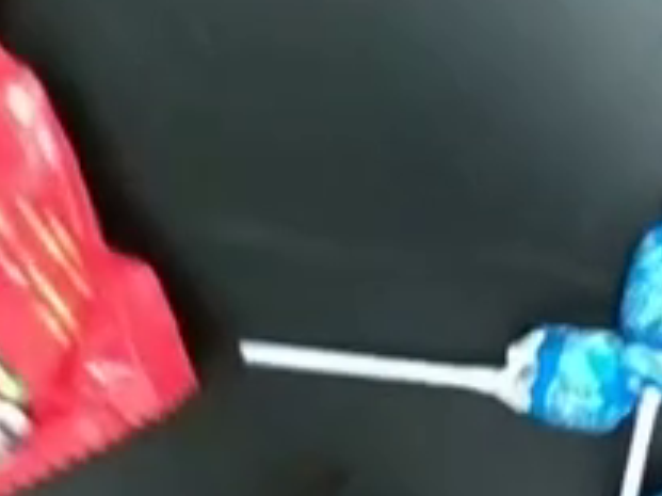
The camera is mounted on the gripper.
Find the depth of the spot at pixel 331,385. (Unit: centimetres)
21.1 centimetres

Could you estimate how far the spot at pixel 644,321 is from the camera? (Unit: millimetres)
188 millimetres

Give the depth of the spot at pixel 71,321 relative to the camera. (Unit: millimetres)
216 millimetres

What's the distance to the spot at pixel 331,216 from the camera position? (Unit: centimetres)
20.7 centimetres

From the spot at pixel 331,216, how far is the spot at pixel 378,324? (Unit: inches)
0.9 inches

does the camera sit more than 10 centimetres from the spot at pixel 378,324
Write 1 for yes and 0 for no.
1

